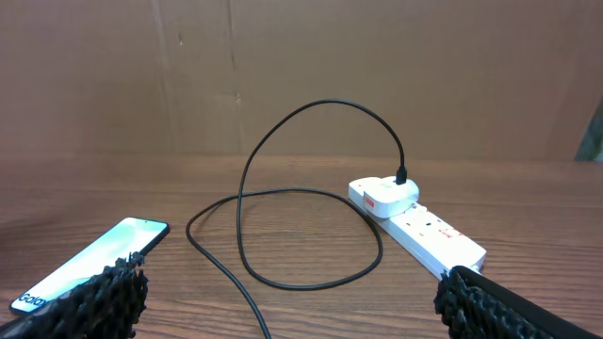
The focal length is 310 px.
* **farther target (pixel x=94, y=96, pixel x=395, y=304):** Pixel x=94, y=96.
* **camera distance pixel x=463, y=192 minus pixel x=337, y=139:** -13 cm.
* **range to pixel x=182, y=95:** 61 cm.
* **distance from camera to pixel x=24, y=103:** 65 cm.
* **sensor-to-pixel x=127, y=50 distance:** 58 cm.
